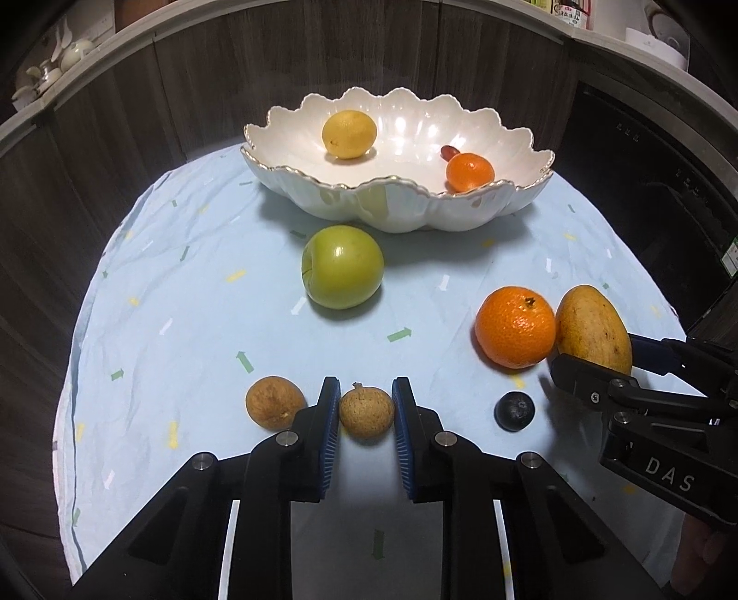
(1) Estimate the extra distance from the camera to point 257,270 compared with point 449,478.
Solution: 12.7 centimeters.
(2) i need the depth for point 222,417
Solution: 12.8 centimeters.
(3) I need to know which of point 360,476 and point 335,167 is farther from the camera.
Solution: Point 335,167.
